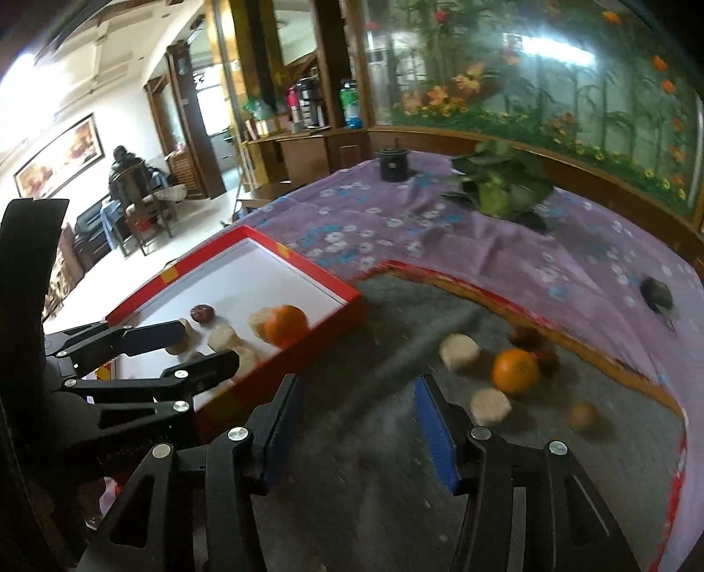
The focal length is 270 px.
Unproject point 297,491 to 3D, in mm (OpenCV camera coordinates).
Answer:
(-36, 110, 139)

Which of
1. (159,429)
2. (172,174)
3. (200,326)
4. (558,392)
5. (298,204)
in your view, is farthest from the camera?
(172,174)

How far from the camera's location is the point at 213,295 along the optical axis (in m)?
0.29

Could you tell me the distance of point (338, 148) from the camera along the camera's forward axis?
1.34 meters

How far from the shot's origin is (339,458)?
154 millimetres

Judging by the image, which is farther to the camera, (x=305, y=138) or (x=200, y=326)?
(x=305, y=138)

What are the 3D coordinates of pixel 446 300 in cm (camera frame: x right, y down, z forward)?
(8.2, -1.1, 23.4)

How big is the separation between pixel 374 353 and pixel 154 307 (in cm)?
30.3

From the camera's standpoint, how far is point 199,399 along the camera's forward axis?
7.40 inches

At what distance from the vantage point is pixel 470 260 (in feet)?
0.93

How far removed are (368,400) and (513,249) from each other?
25.4 centimetres

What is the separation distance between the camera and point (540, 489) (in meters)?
0.05

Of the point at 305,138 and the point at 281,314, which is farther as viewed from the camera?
the point at 305,138

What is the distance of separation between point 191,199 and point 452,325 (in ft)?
14.56

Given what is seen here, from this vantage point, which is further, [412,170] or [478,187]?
[412,170]

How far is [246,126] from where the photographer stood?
1.59 m

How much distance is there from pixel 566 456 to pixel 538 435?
0.12 metres

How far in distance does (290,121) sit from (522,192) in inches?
77.03

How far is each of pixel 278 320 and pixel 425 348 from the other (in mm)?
113

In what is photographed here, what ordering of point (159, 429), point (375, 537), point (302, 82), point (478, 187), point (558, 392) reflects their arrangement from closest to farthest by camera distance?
1. point (159, 429)
2. point (375, 537)
3. point (558, 392)
4. point (478, 187)
5. point (302, 82)

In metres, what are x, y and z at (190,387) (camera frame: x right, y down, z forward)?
(-0.081, 0.037, 0.112)

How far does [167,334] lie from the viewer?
0.546 ft

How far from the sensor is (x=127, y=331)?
0.13m
